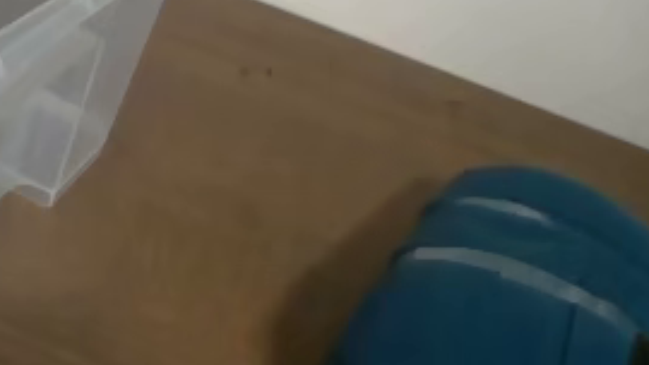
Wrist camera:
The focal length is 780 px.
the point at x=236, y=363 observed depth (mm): 323
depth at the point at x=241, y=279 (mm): 364
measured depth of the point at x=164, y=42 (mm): 509
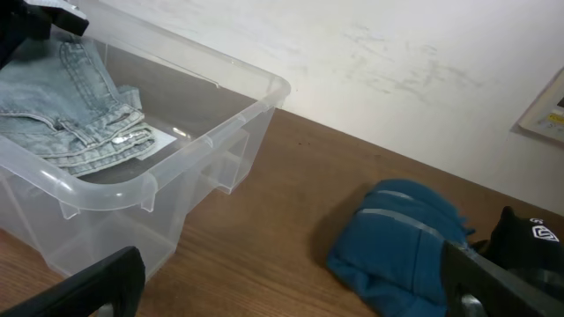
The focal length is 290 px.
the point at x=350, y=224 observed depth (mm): 311
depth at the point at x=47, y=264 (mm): 227
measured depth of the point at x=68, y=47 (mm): 367
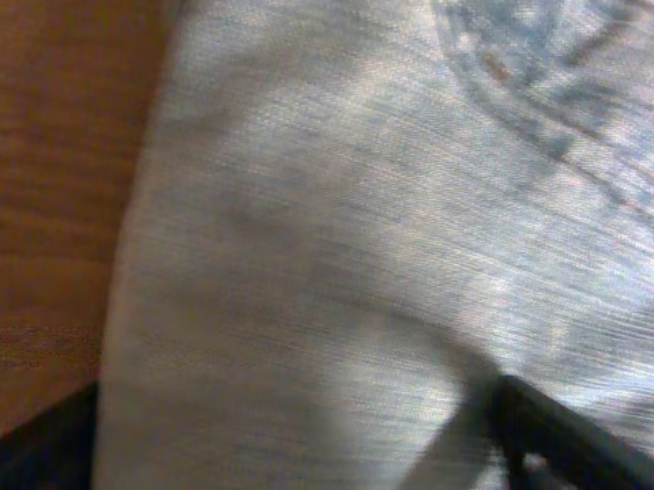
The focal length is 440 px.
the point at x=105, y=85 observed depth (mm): 112
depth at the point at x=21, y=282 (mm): 102
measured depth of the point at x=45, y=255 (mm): 104
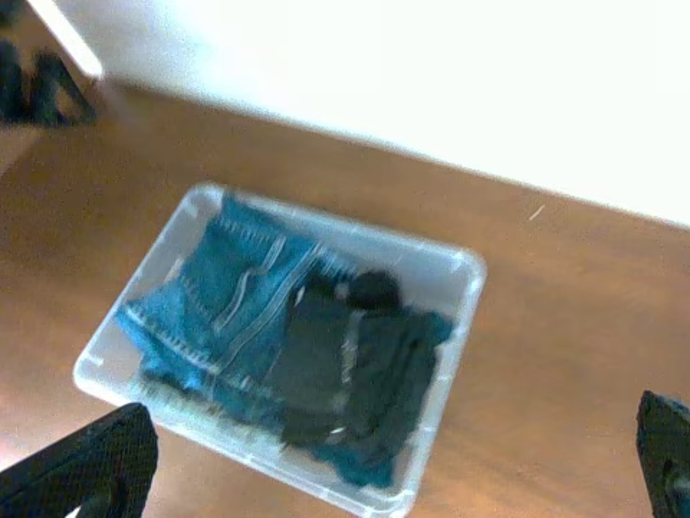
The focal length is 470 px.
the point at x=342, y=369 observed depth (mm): 462
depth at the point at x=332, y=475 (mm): 523
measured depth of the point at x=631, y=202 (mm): 636
